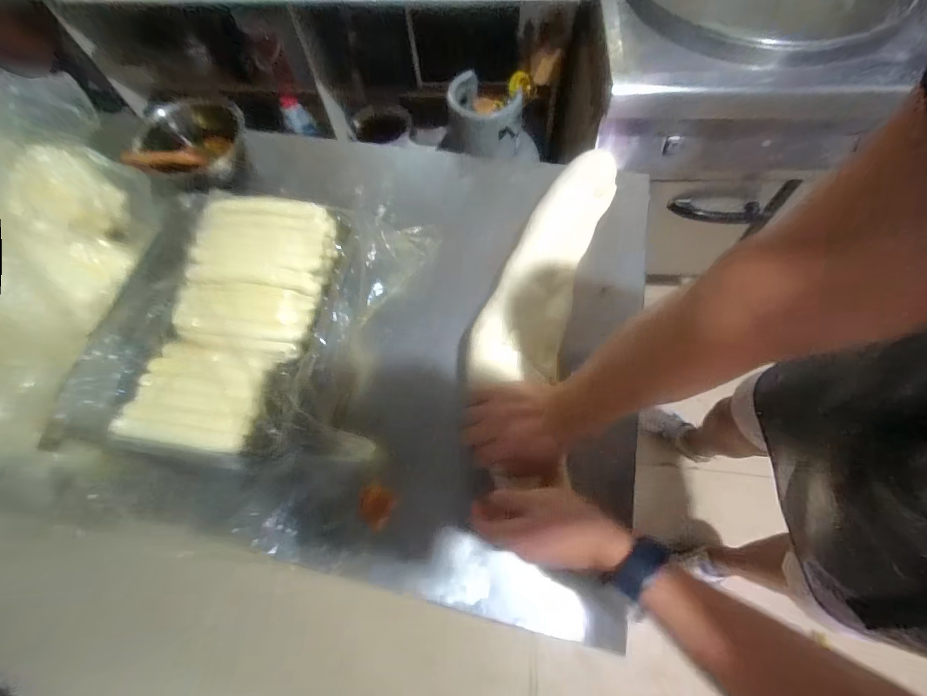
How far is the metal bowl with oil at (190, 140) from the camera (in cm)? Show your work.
Opposite edges: (123, 153), (240, 153)
True span ≈ 20.5 cm
Apparent span = 240 - 123 = 117 px
Focal length ≈ 410 px
Distance = focal length · true span / apparent span = 410 · 20.5 / 117 = 71.8 cm
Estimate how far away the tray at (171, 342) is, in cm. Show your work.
Opposite edges: (40, 444), (334, 216)
True span ≈ 49.0 cm
Apparent span = √((334 - 40)² + (444 - 216)²) = 372 px
Distance = focal length · true span / apparent span = 410 · 49.0 / 372 = 54.0 cm
